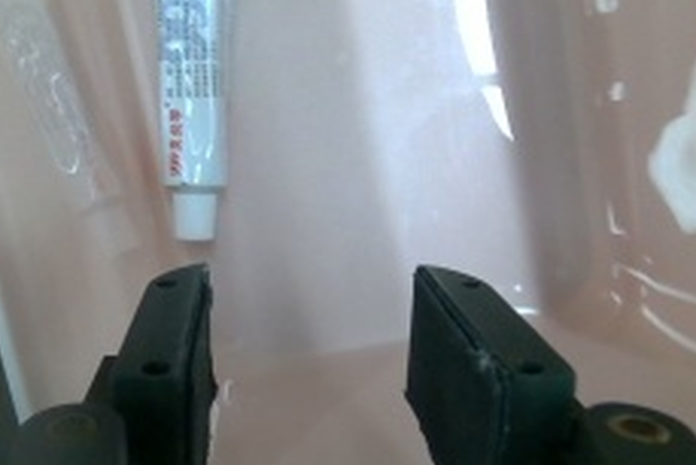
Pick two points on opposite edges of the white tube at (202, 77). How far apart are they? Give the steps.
True size: about 2.1 cm
Edges: (162, 77), (226, 77)
Size in pixels = 226 - 162 = 64 px
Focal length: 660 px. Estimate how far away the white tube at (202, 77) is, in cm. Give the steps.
Depth = focal length * true size / size in pixels = 660 * 2.1 / 64 = 21.7 cm
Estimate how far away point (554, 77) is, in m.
0.225
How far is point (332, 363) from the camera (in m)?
0.245
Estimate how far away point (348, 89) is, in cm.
23.3
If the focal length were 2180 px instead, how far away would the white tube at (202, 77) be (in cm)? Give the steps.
Depth = focal length * true size / size in pixels = 2180 * 2.1 / 64 = 71.5 cm
